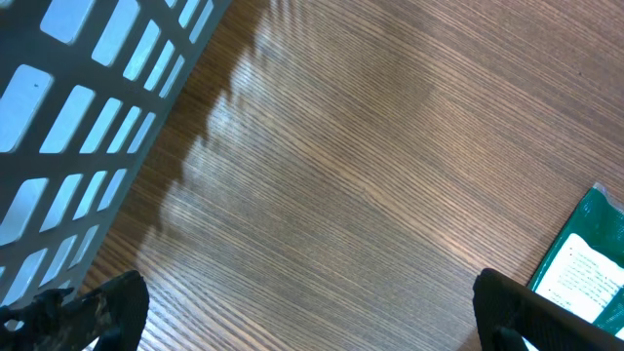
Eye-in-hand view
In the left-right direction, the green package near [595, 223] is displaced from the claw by 22 centimeters right.
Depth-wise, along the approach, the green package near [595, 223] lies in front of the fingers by 13 centimeters.
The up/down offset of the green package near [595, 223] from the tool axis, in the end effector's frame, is 7 centimeters down.
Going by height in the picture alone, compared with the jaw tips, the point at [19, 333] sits lower.
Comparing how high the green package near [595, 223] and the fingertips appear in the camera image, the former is higher.
